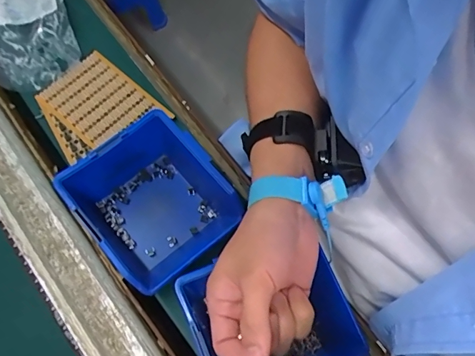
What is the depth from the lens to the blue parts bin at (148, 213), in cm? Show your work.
Edges: (108, 141), (198, 257)
Physical span across the line of sight ≈ 14.0 cm
Span in pixels = sqrt((198 - 108)^2 + (257 - 141)^2) = 147 px
Focal length ≈ 420 px
Depth = focal length * physical span / span in pixels = 420 * 14.0 / 147 = 40.0 cm
